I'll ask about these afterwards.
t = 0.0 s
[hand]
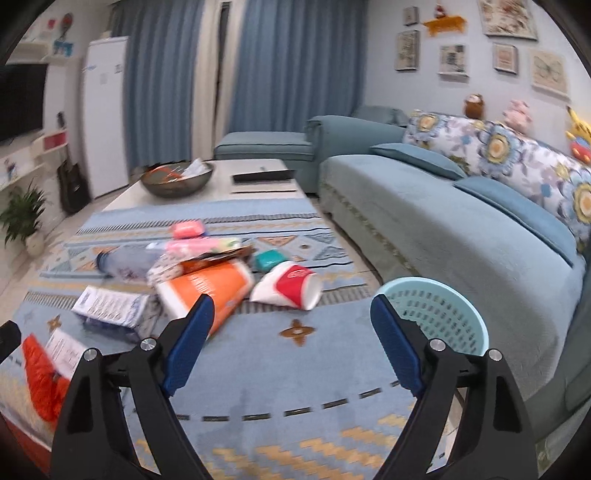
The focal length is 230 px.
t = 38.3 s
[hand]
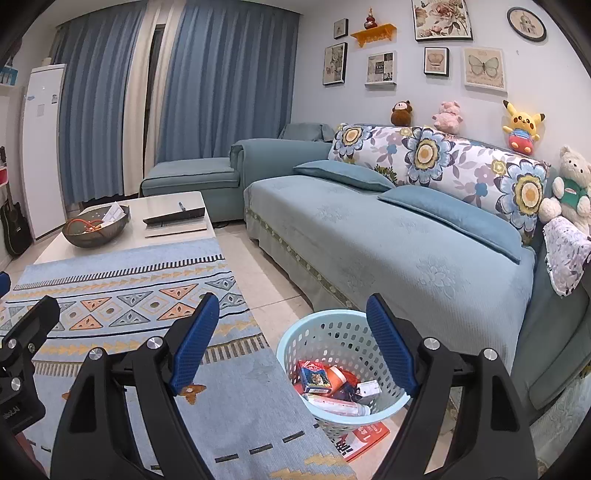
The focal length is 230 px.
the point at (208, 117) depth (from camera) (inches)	83
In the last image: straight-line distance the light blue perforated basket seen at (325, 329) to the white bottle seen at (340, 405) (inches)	7
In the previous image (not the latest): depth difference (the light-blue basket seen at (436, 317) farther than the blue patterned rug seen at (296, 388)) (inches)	10
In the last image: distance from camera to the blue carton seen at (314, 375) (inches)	17
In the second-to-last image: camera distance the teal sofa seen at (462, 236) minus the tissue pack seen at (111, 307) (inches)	11
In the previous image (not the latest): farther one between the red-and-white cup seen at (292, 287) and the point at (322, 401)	red-and-white cup seen at (292, 287)
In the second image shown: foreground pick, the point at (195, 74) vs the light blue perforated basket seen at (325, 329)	light blue perforated basket seen at (325, 329)
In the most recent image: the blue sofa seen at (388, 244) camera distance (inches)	24
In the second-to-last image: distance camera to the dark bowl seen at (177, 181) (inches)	23
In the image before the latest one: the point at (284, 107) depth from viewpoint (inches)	89
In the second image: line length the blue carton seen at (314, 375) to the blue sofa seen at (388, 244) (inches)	16
